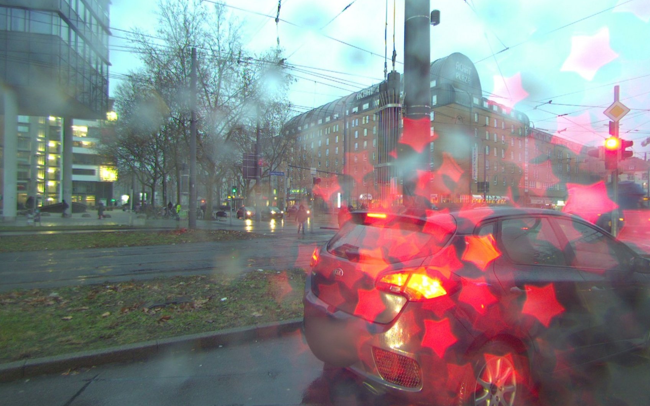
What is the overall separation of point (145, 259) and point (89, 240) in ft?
20.6

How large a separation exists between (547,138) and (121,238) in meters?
15.8

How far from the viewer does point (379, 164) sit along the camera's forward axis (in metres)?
6.20

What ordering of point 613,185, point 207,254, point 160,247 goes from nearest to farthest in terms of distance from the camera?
1. point 207,254
2. point 160,247
3. point 613,185

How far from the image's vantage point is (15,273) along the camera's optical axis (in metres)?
7.74

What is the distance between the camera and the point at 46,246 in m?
12.7

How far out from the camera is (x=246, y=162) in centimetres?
3823

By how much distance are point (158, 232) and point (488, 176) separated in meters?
70.5

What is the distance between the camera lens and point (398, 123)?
20.1 feet

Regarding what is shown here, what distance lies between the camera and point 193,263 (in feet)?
31.7

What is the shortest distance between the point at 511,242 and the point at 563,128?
31.7 feet

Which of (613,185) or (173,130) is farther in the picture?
(173,130)

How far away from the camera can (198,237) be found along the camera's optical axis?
1632 cm

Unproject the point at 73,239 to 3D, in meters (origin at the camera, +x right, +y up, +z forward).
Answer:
(-9.87, -1.37, 14.79)

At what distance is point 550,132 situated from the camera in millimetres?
10913

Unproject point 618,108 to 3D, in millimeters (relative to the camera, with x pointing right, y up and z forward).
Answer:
(7750, 2404, 10021)

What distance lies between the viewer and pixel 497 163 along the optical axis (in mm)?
77707

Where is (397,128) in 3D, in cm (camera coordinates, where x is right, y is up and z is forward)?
(118, 117, 616)

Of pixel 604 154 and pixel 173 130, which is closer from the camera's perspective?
pixel 604 154

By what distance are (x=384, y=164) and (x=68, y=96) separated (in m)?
35.3

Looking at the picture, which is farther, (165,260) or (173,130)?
(173,130)

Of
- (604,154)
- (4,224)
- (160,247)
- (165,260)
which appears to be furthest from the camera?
(604,154)

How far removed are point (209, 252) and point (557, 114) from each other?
10882 mm
